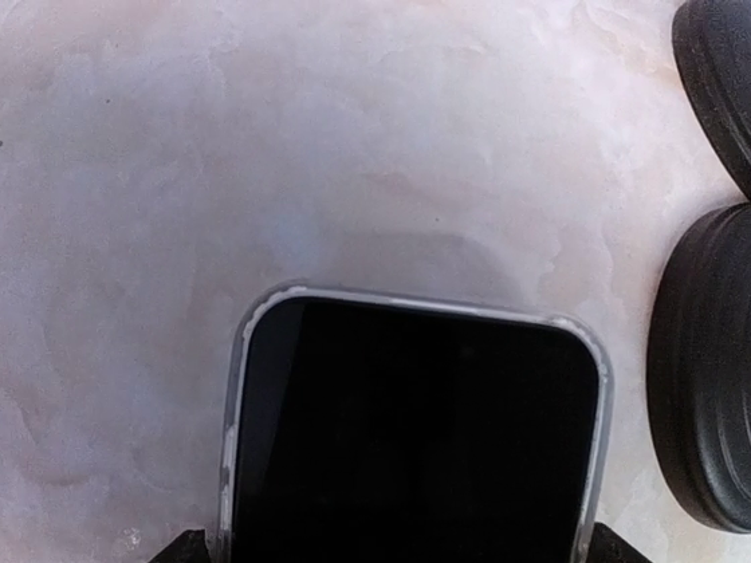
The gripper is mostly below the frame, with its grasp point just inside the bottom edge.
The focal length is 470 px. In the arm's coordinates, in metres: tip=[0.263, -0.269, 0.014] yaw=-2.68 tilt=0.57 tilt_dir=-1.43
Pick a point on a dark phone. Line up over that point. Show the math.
Dark phone: pixel (415, 452)
Spot straight below the gripper: (393, 556)
Gap right in the image ≈ 0.003 m
Gap up in the image ≈ 0.024 m
Image right, in the arm's axes = (cos(yaw), sin(yaw)) = (cos(-2.68), sin(-2.68)) = (-0.895, -0.445)
Image up, in the arm's axes = (-sin(yaw), cos(yaw)) = (0.445, -0.895)
Move = gap right × image right + gap up × image up = 0.003 × (-0.895, -0.445) + 0.024 × (0.445, -0.895) = (0.008, -0.023) m
Goal = tip + move = (0.263, -0.269) + (0.008, -0.023) = (0.271, -0.292) m
Length of the move = √(0.008² + (-0.023)²) = 0.024 m
Lined up to begin with (within 0.02 m)? 0.024 ≥ 0.02, so no
